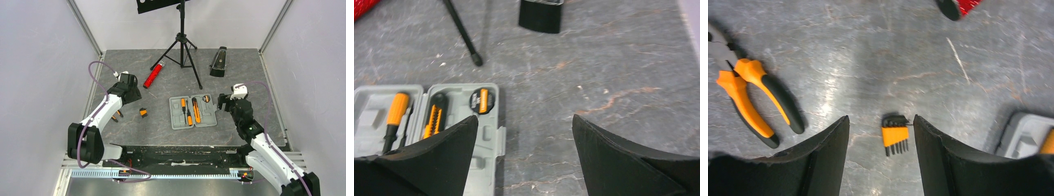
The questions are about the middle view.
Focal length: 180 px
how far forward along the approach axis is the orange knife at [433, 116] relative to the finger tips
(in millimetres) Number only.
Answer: 74
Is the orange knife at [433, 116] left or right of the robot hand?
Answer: left
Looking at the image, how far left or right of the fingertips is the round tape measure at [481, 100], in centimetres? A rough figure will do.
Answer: 7 left
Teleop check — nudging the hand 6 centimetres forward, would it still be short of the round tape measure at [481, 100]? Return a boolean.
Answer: true
